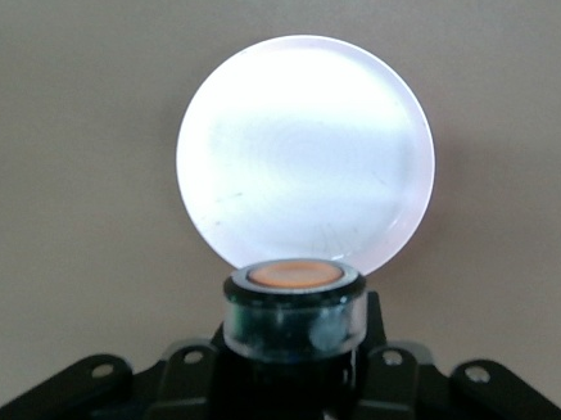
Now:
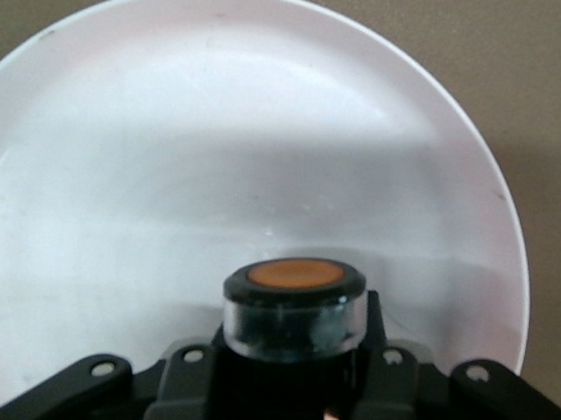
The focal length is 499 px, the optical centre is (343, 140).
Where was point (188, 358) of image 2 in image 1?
on the gripper
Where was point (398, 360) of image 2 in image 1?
on the gripper
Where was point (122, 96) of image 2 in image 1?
[265, 78]
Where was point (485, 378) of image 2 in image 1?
on the gripper
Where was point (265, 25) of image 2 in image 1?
[329, 50]
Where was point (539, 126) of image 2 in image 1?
[446, 96]
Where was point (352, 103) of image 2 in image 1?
[364, 84]
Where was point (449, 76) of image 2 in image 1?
[407, 73]
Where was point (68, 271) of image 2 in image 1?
[237, 154]
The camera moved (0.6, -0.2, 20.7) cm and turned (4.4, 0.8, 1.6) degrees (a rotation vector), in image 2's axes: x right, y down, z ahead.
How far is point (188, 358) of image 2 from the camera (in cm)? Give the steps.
In image 1: it moves with the camera, so can't triangulate
Depth: about 11.6 cm
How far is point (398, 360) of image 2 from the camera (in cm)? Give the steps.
In image 1: it moves with the camera, so can't triangulate
Depth: about 11.6 cm
